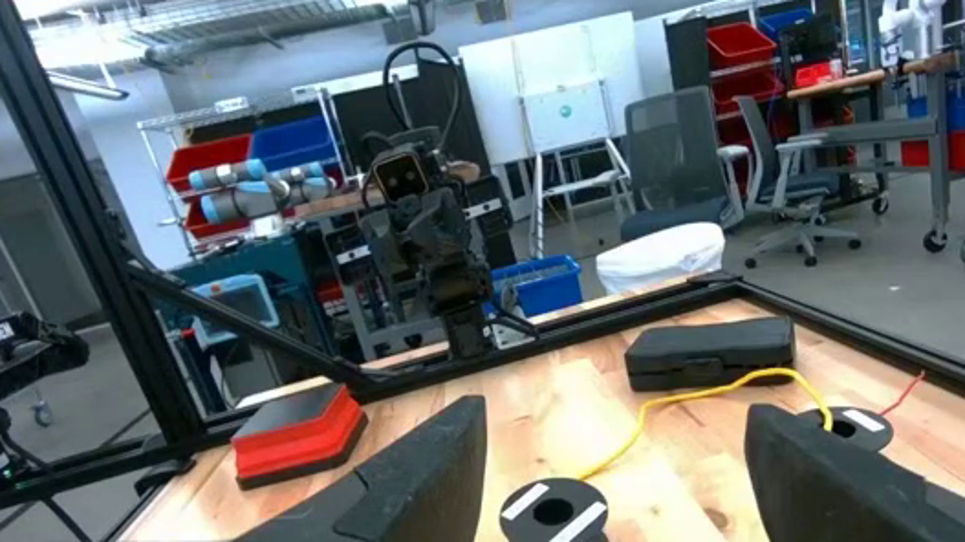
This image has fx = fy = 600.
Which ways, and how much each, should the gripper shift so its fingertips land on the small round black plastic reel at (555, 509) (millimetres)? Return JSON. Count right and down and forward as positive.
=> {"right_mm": -18, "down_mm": 189, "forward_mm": 217}
